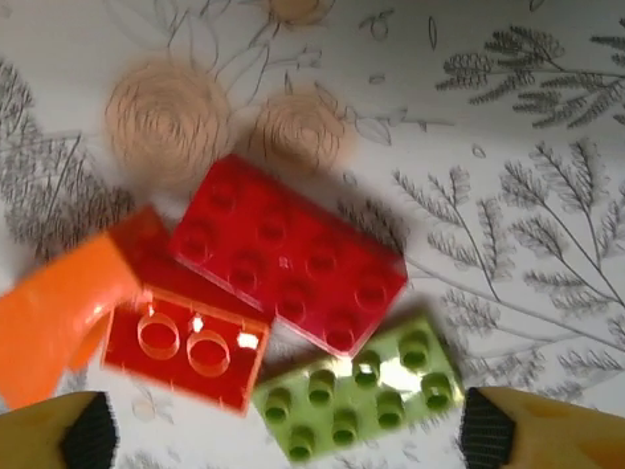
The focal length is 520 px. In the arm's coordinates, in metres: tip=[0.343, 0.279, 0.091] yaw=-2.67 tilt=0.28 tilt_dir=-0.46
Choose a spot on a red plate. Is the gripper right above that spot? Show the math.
Red plate: pixel (291, 251)
Spot straight below the gripper: (319, 301)
Gap right in the image ≈ -0.007 m
Gap up in the image ≈ 0.015 m
Image right, in the arm's axes = (cos(yaw), sin(yaw)) = (cos(-2.67), sin(-2.67)) = (-0.891, -0.454)
Image up, in the arm's axes = (-sin(yaw), cos(yaw)) = (0.454, -0.891)
Move = gap right × image right + gap up × image up = -0.007 × (-0.891, -0.454) + 0.015 × (0.454, -0.891) = (0.013, -0.010) m
New position = tip + move = (0.343, 0.279) + (0.013, -0.010) = (0.356, 0.269) m
Distance to move = √(0.013² + (-0.010)²) = 0.016 m
Lined up (within 0.02 m)? 0.016 < 0.02, so yes
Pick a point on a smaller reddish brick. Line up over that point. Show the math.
Smaller reddish brick: pixel (186, 350)
Spot straight below the gripper: (319, 301)
Gap right in the image ≈ -0.040 m
Gap up in the image ≈ -0.018 m
Image right, in the arm's axes = (cos(yaw), sin(yaw)) = (cos(-2.67), sin(-2.67)) = (-0.891, -0.454)
Image up, in the arm's axes = (-sin(yaw), cos(yaw)) = (0.454, -0.891)
Move = gap right × image right + gap up × image up = -0.040 × (-0.891, -0.454) + (-0.018) × (0.454, -0.891) = (0.027, 0.034) m
New position = tip + move = (0.343, 0.279) + (0.027, 0.034) = (0.370, 0.313) m
Distance to move = √(0.027² + 0.034²) = 0.043 m
Lined up to begin with (within 0.02 m)? 0.043 ≥ 0.02, so no
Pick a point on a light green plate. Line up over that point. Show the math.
Light green plate: pixel (360, 390)
Spot straight below the gripper: (319, 301)
Gap right in the image ≈ 0.012 m
Gap up in the image ≈ -0.033 m
Image right, in the arm's axes = (cos(yaw), sin(yaw)) = (cos(-2.67), sin(-2.67)) = (-0.891, -0.454)
Image up, in the arm's axes = (-sin(yaw), cos(yaw)) = (0.454, -0.891)
Move = gap right × image right + gap up × image up = 0.012 × (-0.891, -0.454) + (-0.033) × (0.454, -0.891) = (-0.026, 0.024) m
New position = tip + move = (0.343, 0.279) + (-0.026, 0.024) = (0.317, 0.303) m
Distance to move = √((-0.026)² + 0.024²) = 0.035 m
Lined up to begin with (within 0.02 m)? 0.035 ≥ 0.02, so no
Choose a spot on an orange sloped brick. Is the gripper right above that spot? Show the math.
Orange sloped brick: pixel (47, 323)
Spot straight below the gripper: (319, 301)
Gap right in the image ≈ -0.077 m
Gap up in the image ≈ -0.006 m
Image right, in the arm's axes = (cos(yaw), sin(yaw)) = (cos(-2.67), sin(-2.67)) = (-0.891, -0.454)
Image up, in the arm's axes = (-sin(yaw), cos(yaw)) = (0.454, -0.891)
Move = gap right × image right + gap up × image up = -0.077 × (-0.891, -0.454) + (-0.006) × (0.454, -0.891) = (0.066, 0.040) m
New position = tip + move = (0.343, 0.279) + (0.066, 0.040) = (0.409, 0.319) m
Distance to move = √(0.066² + 0.040²) = 0.077 m
Lined up (within 0.02 m)? 0.077 ≥ 0.02, so no
